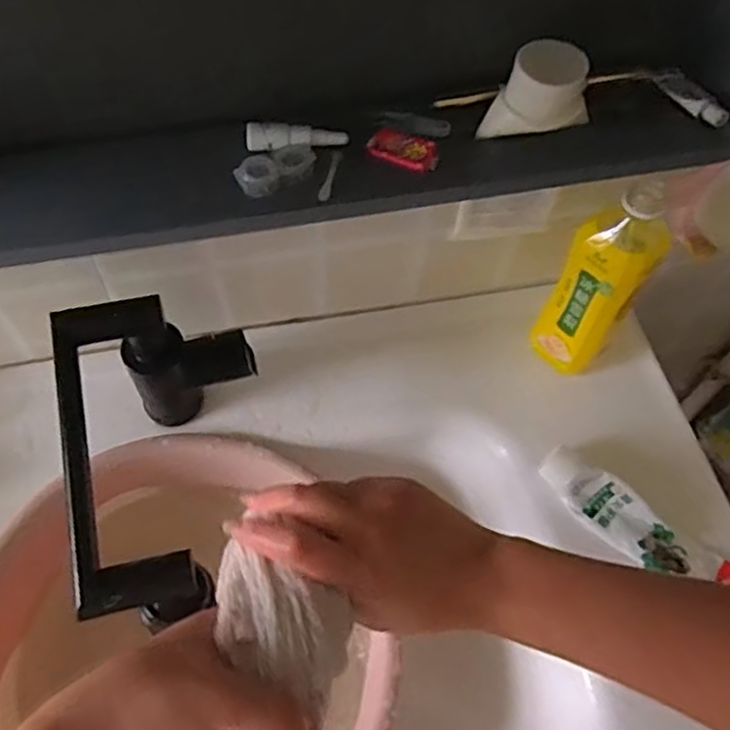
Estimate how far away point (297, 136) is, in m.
0.421
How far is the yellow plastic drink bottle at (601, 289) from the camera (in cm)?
57.2
